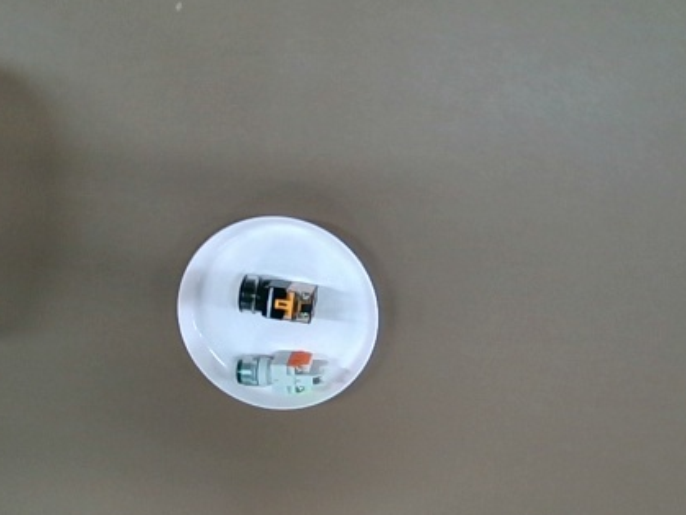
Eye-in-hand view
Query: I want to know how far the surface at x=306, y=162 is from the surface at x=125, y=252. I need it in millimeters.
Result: About 191 millimeters.
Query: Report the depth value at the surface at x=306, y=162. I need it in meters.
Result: About 0.567 meters.
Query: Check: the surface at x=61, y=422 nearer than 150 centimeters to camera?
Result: Yes.
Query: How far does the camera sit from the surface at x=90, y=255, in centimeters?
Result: About 60.4 centimeters.
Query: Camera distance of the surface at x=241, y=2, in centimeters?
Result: About 54.6 centimeters.
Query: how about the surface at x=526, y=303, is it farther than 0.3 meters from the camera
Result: Yes.
